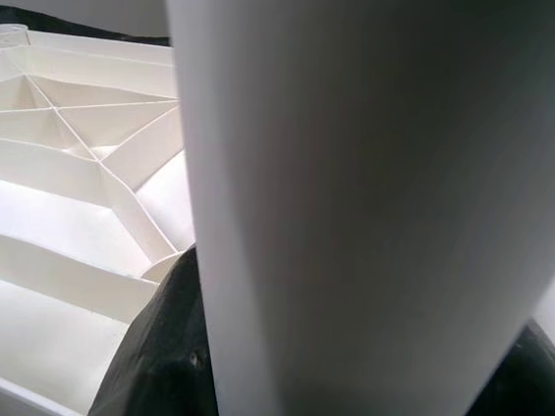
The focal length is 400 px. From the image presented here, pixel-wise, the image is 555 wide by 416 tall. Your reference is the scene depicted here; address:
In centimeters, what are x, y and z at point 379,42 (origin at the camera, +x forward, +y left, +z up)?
(4.1, -1.1, 1.7)

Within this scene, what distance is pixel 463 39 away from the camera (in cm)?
4.0

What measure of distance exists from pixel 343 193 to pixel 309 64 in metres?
0.016

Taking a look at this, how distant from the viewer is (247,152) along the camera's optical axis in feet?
0.163

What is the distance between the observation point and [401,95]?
43 millimetres

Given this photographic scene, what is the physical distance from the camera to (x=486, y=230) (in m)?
0.051

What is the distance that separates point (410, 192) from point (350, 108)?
0.042 ft

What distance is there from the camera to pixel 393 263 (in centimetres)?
5.2

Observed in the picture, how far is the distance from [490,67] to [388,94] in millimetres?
11

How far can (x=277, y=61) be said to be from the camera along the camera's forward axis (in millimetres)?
44

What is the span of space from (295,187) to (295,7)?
0.021 m

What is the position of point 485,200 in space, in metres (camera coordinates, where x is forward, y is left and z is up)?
(0.049, -0.026, 0.001)

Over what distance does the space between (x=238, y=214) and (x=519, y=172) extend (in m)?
0.036

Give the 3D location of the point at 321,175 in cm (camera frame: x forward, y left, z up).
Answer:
(4.8, -0.5, 0.4)

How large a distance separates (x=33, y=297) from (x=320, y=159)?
0.165 m

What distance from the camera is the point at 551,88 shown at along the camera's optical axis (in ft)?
0.141

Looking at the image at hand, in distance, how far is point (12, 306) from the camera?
0.161 m

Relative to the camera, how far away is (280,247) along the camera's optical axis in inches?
2.13
